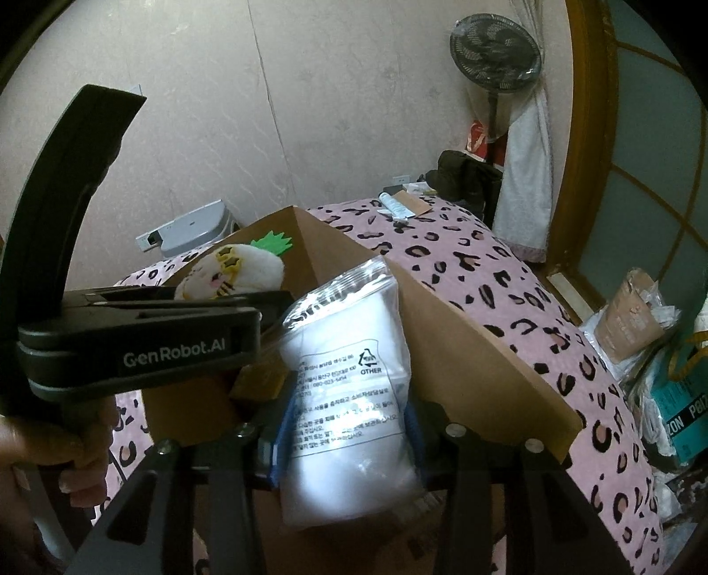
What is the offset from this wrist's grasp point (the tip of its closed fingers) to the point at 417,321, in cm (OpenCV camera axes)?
(3.7, -2.8, 1.6)

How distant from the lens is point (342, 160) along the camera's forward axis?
1.052 metres

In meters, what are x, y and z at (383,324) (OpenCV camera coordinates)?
(0.014, 0.007, 0.108)

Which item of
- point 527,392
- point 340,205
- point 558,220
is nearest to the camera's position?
point 527,392

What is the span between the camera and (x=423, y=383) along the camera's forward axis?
0.168 meters

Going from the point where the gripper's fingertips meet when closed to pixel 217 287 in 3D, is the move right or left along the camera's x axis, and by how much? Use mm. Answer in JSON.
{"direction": "left", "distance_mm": 69}

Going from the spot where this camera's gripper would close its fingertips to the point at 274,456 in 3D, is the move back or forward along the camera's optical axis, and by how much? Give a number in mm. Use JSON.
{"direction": "back", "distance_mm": 62}

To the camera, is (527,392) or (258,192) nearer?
(527,392)

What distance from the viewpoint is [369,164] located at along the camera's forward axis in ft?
3.580

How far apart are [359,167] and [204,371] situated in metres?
1.198

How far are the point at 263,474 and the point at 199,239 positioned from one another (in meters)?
0.921

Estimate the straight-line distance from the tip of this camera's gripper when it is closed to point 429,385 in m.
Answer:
0.061

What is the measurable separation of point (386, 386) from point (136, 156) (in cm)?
131.6

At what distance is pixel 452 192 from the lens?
39.83 inches

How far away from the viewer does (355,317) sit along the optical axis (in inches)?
4.58

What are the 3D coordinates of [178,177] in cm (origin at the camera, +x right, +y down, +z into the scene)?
(-72.4, -54.9, 90.5)

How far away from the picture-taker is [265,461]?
0.065 metres

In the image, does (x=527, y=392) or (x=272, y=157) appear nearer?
(x=527, y=392)

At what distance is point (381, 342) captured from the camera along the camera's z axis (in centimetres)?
10.2

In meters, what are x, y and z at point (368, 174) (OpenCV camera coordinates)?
(0.091, -0.589, 1.123)

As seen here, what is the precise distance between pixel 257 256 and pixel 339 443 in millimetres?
104

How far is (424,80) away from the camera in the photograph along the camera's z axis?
0.829 m

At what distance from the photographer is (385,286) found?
0.424 feet

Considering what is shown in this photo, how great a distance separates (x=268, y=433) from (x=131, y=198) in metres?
1.367

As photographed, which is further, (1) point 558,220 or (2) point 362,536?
(1) point 558,220

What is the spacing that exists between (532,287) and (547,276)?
97.1 centimetres

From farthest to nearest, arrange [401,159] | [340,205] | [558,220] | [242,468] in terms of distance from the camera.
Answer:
[401,159] > [558,220] > [340,205] > [242,468]
